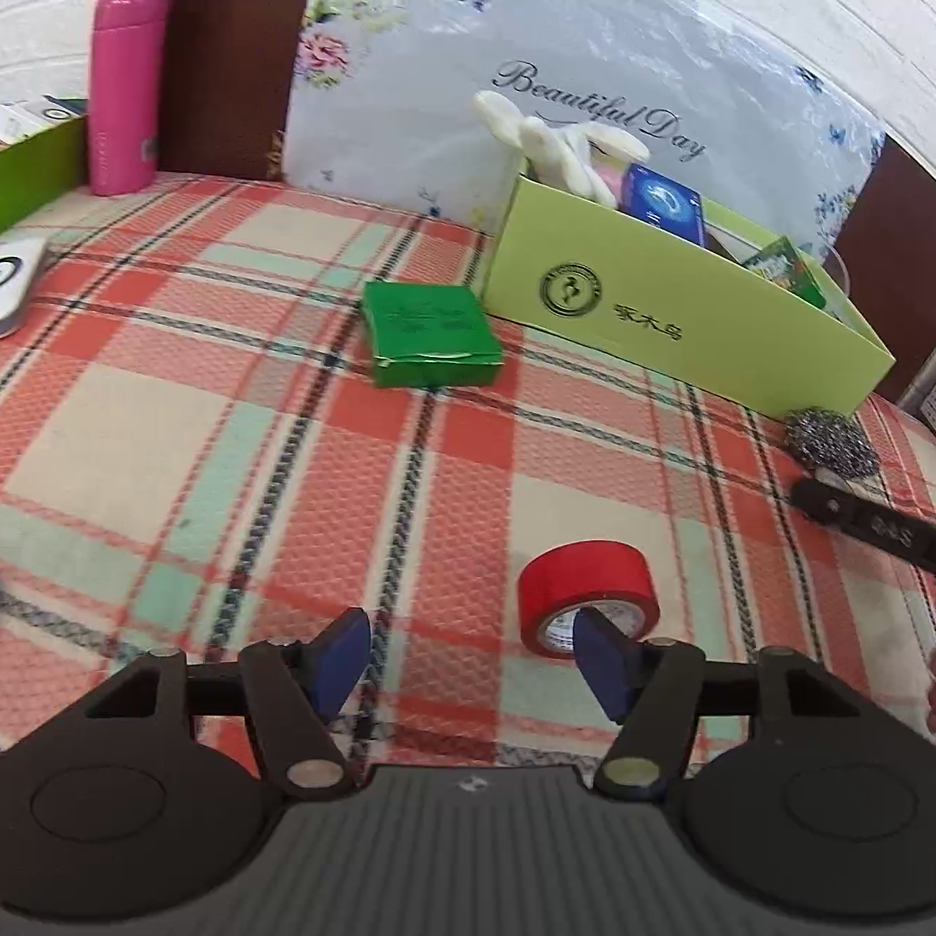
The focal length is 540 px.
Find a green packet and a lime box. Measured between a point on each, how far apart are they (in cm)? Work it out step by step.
Green packet: at (430, 335), depth ≈ 24.7 cm
Lime box: at (660, 303), depth ≈ 28.2 cm
Difference in the image plane ≈ 13.3 cm
Depth difference = 28.2 - 24.7 = 3.5 cm
Total distance = √(difference in the image plane² + depth difference²) = √(13.3² + 3.5²) = 13.8 cm
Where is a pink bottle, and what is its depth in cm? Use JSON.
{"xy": [123, 94], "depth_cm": 26.5}
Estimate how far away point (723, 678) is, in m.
0.09
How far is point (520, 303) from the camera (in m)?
0.30
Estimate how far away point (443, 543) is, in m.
0.20
